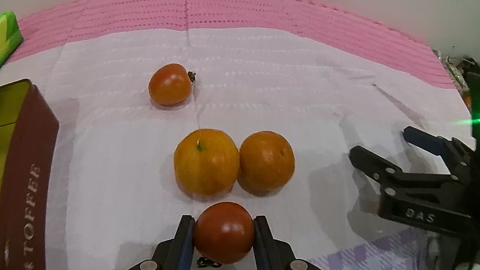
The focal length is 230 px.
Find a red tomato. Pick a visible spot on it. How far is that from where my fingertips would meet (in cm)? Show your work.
Where the fingertips would meet: at (223, 224), depth ≈ 13.1 cm
Red tomato: at (224, 237), depth ≈ 10.0 cm
Forward = object depth − fingertip depth = 10.0 − 13.1 = -3.1 cm
Right of the fingertips ≈ 0.0 cm
Down from the fingertips ≈ -0.2 cm
Total distance = √(forward² + right² + down²) = √((-3.1)² + 0.0² + (-0.2)²) = 3.1 cm
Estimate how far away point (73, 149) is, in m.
0.147
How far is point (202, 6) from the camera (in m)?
0.254
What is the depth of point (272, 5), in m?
0.280
